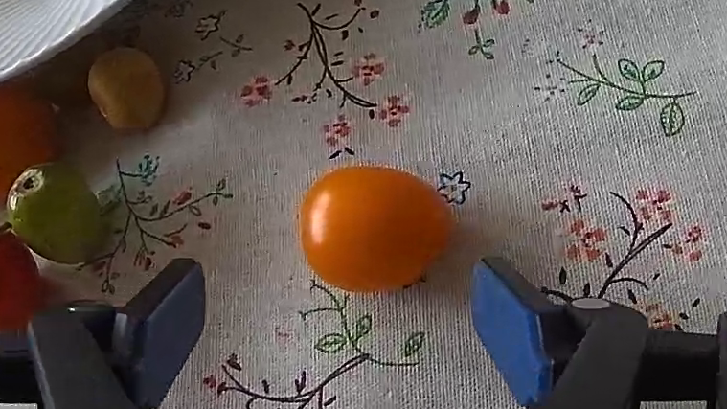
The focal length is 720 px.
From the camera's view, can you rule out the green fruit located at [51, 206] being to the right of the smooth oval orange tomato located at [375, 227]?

yes

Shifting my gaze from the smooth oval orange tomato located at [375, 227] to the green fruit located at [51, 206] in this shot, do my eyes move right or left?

left

